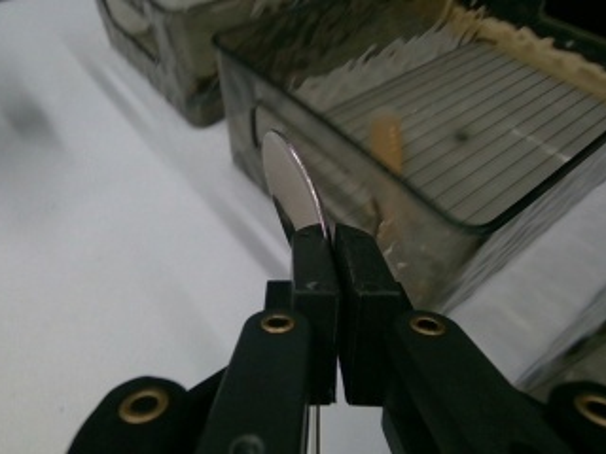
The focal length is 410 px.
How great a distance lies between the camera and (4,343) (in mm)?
176

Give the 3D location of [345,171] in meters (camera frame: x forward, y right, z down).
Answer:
(0.157, 0.016, -0.021)

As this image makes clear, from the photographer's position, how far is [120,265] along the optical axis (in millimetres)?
203

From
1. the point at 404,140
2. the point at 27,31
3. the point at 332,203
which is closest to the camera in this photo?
the point at 332,203

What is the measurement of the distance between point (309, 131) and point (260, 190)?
0.261 feet

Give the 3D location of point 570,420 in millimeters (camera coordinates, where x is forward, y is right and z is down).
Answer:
(53, 34, 25)

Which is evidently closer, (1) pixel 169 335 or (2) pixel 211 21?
(1) pixel 169 335

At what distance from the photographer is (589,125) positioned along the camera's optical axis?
27.8cm

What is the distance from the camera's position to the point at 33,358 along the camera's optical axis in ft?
0.565

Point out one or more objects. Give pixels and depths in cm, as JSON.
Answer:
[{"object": "thin shiny metal utensil", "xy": [294, 186], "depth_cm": 11.4}]

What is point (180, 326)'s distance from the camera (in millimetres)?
183

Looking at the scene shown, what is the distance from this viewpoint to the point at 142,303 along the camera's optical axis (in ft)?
0.623

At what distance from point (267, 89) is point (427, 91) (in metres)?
0.169

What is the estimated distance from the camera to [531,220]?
161 mm

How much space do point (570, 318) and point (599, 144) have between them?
8.3 centimetres

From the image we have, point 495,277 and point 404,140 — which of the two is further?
point 404,140

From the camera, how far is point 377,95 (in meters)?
0.296

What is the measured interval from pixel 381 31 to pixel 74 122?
0.215 m
